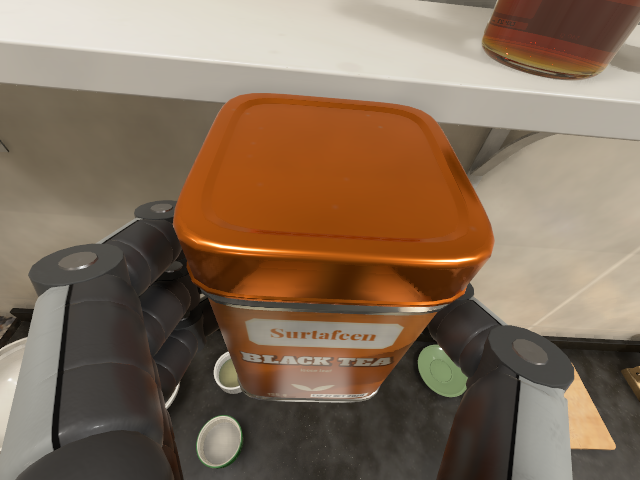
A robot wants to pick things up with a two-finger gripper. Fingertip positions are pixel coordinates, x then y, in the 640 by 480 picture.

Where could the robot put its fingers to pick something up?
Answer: [[201, 469], [246, 446]]

